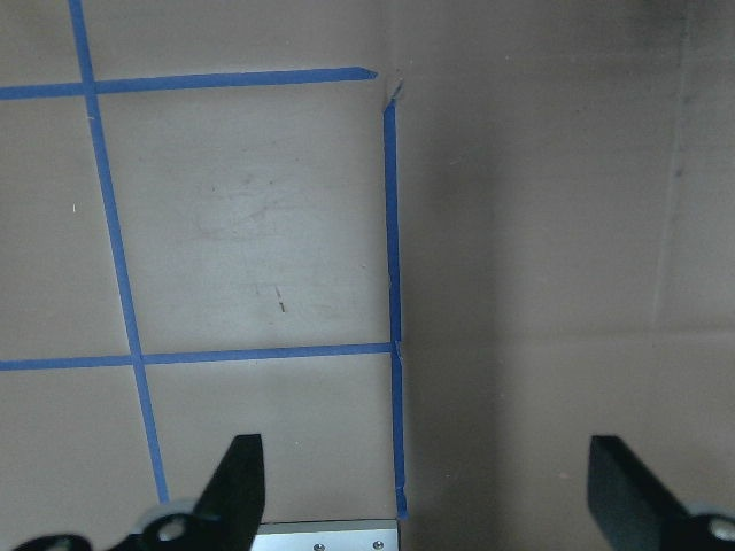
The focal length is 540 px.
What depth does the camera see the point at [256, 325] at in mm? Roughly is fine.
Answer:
483 mm
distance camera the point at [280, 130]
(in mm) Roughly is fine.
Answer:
434 mm
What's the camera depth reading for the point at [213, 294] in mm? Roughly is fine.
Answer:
473 mm
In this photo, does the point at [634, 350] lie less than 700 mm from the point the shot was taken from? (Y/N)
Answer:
Y
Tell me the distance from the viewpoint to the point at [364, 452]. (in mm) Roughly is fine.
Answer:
523 mm
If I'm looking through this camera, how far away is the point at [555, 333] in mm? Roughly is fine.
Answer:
490 mm
